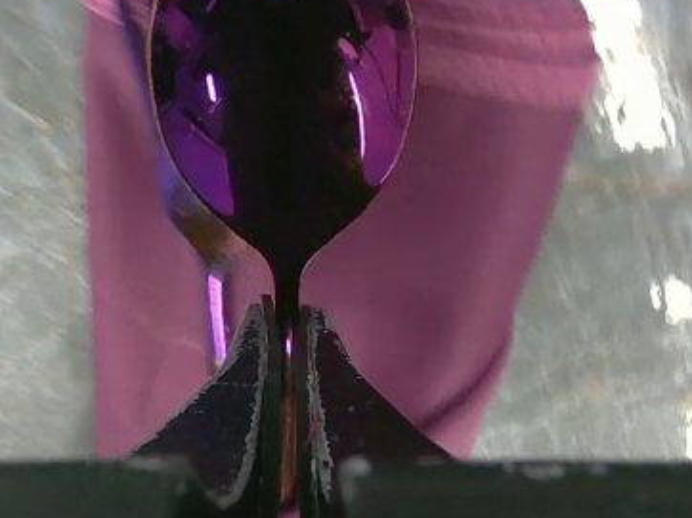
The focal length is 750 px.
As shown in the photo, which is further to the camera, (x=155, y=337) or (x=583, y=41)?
(x=155, y=337)

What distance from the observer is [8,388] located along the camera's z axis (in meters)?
0.194

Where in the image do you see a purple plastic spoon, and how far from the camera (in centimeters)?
(280, 83), 11.8 centimeters

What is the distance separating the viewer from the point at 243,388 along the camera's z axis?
9.9 cm

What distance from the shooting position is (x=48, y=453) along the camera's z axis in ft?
0.663

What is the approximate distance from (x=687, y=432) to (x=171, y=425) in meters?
0.131

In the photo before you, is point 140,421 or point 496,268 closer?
point 496,268

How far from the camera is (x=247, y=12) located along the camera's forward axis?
0.115m

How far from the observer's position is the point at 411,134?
0.483 ft

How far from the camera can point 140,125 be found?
6.07 inches

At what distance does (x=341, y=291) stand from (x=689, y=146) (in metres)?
0.075

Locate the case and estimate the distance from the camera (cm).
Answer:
(497, 197), 15.2 cm

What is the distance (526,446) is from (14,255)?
0.427 feet

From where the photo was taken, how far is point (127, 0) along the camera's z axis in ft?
0.467

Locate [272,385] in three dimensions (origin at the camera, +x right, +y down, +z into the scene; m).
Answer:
(-0.010, 0.017, 0.102)

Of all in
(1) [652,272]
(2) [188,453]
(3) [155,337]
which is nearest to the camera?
(2) [188,453]

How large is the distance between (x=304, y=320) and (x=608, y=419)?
0.083m

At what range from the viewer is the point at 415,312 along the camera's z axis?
16.5cm

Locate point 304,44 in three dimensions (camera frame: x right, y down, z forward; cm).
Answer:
(-0.7, -3.4, 11.7)
